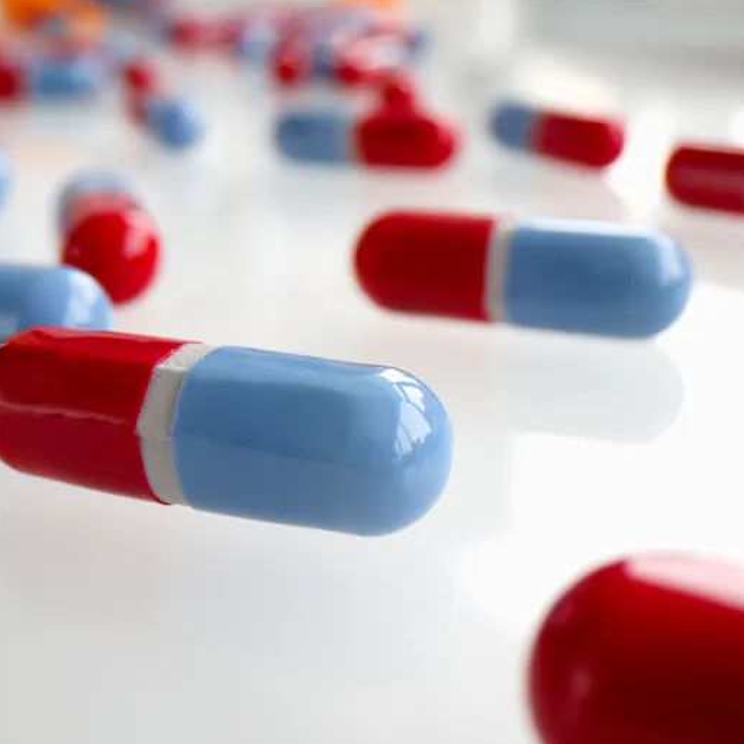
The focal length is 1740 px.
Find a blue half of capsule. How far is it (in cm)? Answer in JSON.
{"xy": [311, 441], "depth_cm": 6.9}
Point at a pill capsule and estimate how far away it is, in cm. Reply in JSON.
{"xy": [218, 427], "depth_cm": 7.1}
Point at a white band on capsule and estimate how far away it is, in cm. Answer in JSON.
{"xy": [163, 422], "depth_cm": 7.2}
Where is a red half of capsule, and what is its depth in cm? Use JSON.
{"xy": [70, 406], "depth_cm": 7.5}
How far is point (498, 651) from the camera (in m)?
0.068
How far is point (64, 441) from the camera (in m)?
0.075
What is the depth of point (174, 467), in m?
0.072
